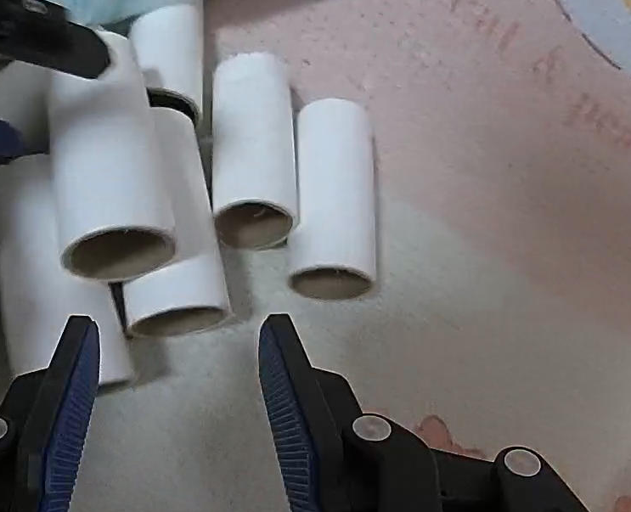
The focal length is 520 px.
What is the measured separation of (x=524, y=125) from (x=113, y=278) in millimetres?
274

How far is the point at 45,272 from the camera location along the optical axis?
6.61 inches

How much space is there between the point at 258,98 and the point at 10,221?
0.435 feet

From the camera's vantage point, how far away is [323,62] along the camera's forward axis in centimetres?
30.4

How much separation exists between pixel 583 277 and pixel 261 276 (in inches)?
9.43

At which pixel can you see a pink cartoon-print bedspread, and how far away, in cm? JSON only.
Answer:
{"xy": [555, 145], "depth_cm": 32.7}

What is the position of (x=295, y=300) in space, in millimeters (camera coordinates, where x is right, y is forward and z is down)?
(-9, 249, 21)

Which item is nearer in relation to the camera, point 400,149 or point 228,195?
point 228,195

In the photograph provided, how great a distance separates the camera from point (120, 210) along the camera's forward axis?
0.158 m

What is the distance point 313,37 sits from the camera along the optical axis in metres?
0.300

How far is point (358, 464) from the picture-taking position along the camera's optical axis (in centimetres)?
8.0

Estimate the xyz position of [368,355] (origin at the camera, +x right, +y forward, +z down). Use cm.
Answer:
(2.7, 25.1, 4.8)

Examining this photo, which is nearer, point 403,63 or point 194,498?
point 194,498

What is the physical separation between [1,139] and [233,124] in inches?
4.47

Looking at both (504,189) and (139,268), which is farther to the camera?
(504,189)

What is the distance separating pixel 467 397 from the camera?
26.3 centimetres

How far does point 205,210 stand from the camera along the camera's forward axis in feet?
0.676

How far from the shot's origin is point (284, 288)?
0.250m
